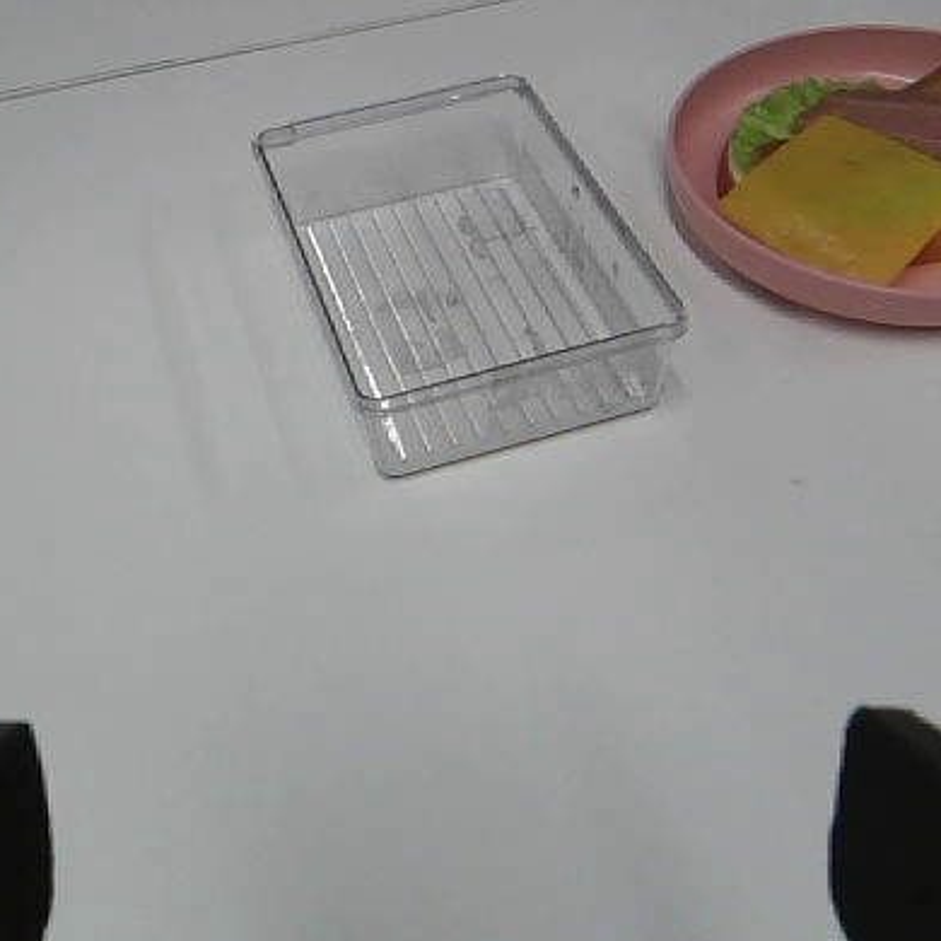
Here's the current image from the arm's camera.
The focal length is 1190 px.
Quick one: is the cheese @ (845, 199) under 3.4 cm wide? No
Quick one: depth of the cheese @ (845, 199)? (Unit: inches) The z-distance from the camera to the cheese @ (845, 199) is 21.0 in.
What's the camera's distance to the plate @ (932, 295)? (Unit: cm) Looking through the camera, the plate @ (932, 295) is about 49.2 cm away.
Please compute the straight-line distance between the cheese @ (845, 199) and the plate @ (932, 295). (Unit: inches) Taking depth into account, the cheese @ (845, 199) and the plate @ (932, 295) are 2.7 in apart.
